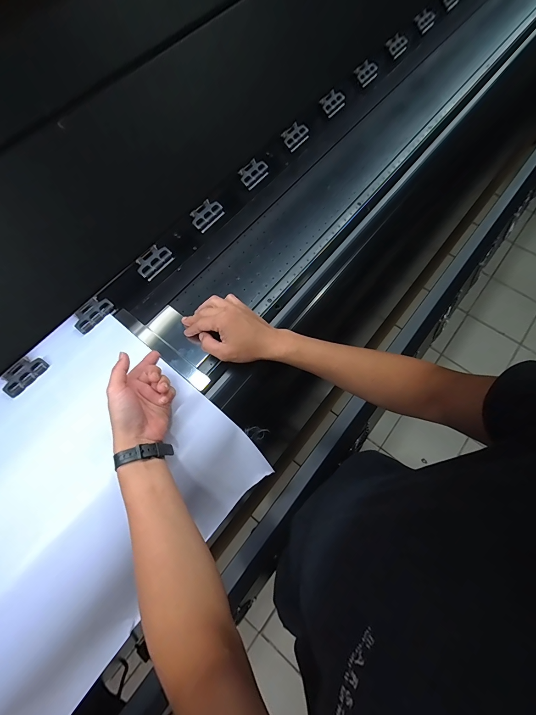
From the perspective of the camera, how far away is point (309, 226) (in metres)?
0.607

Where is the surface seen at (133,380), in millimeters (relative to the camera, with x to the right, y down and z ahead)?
(-198, 34, 459)

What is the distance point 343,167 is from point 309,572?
712 mm

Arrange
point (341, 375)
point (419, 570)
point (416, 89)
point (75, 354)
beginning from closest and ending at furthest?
1. point (419, 570)
2. point (341, 375)
3. point (75, 354)
4. point (416, 89)

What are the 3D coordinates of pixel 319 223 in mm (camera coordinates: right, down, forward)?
(100, -262, 606)

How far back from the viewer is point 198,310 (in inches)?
19.96

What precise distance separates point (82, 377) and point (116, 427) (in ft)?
0.607

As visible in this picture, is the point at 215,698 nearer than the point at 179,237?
Yes

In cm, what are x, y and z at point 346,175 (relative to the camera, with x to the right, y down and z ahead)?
(16.1, -37.2, 63.3)

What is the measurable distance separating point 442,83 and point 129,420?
3.290 feet

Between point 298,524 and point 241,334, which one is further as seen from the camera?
point 298,524

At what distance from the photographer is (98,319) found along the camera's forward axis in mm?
531

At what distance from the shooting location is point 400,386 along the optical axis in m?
0.417

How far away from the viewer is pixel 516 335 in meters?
1.738

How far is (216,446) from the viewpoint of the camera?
486 mm

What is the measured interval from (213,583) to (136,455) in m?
0.167

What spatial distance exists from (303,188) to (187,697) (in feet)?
2.426

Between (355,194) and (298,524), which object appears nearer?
(298,524)

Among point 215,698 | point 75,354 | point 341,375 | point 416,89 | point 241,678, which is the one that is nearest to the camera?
point 215,698

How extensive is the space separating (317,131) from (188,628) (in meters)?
0.890

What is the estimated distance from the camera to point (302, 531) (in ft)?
1.664

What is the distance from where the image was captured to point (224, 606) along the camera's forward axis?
12.74 inches

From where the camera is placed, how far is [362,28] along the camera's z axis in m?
0.688
